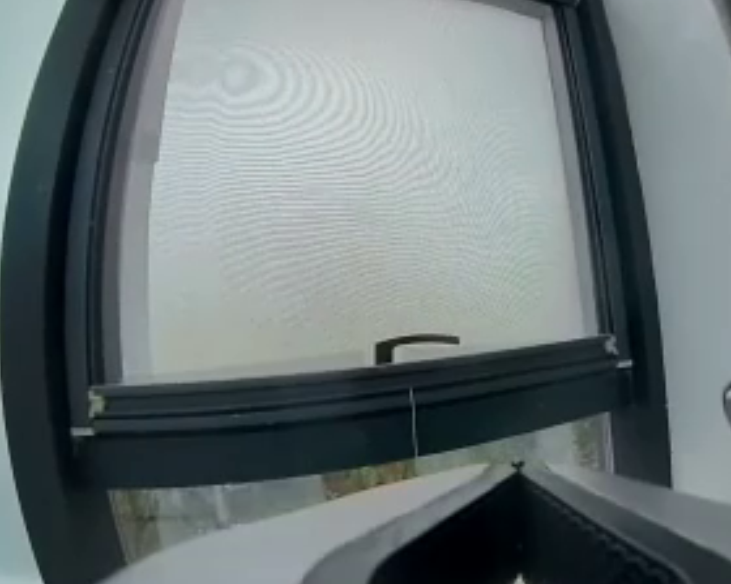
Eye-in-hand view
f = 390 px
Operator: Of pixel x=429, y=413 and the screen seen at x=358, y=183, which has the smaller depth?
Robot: pixel x=429, y=413
